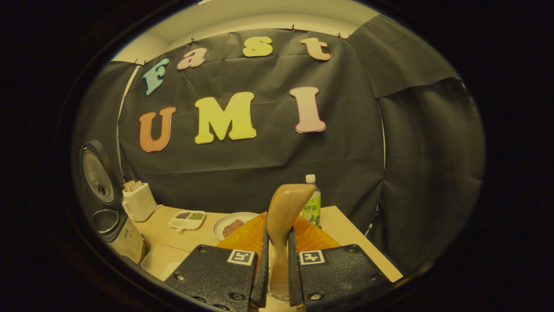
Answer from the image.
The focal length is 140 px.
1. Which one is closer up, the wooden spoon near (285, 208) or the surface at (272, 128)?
wooden spoon near (285, 208)
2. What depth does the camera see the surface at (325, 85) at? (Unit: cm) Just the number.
68.2
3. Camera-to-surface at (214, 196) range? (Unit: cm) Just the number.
72.8
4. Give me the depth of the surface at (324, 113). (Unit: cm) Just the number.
71.2
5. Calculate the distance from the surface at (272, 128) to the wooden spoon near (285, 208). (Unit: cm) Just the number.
67.4
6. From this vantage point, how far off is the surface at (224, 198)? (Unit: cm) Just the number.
74.2
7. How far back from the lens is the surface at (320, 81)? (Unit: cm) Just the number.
68.2
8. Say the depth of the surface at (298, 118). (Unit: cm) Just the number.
72.4
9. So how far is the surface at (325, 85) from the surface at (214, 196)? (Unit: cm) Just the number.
98.0
